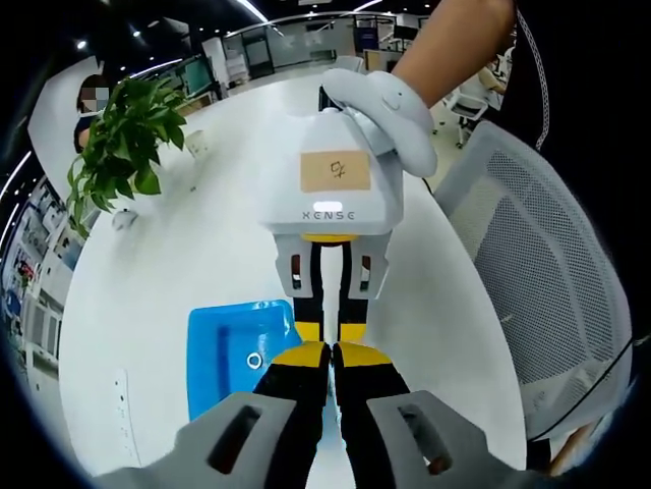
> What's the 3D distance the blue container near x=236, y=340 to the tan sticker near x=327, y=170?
Around 235 millimetres, point to point.
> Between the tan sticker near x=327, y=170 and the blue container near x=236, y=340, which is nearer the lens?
It's the tan sticker.
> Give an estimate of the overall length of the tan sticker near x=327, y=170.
Around 25 millimetres long.
